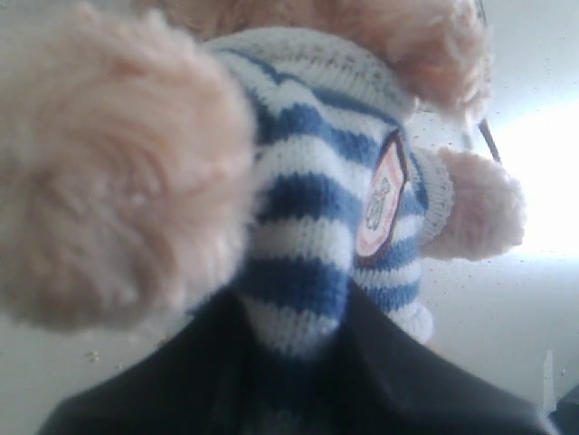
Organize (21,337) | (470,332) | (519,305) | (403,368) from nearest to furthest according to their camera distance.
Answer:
(403,368), (21,337), (470,332), (519,305)

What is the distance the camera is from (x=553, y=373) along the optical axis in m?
0.469

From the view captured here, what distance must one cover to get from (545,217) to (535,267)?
6.9 cm

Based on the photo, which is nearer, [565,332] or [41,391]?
[41,391]

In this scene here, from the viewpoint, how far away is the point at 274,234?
8.4 cm

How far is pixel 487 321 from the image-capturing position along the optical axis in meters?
0.409

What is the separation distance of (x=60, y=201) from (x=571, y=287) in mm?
588

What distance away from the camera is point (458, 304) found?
0.385 metres

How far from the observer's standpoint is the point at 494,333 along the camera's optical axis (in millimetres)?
414

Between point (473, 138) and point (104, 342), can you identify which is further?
point (473, 138)

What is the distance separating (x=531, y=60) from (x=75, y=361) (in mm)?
583

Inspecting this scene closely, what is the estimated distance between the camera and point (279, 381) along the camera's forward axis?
8.2 cm

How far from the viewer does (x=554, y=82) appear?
0.587 metres

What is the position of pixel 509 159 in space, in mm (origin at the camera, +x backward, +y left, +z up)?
(-480, -237, 40)

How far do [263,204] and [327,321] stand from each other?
25 mm

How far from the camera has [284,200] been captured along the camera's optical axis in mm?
84

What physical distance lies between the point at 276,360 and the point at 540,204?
1.687ft

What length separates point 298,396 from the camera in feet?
0.271

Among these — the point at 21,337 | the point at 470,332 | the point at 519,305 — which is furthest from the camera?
the point at 519,305

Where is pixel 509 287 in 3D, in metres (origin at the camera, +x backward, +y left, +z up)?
(-0.441, -0.218, -0.089)

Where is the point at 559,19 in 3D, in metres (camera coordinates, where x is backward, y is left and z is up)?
(-0.635, -0.384, 0.251)

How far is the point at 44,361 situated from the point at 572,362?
0.531 m
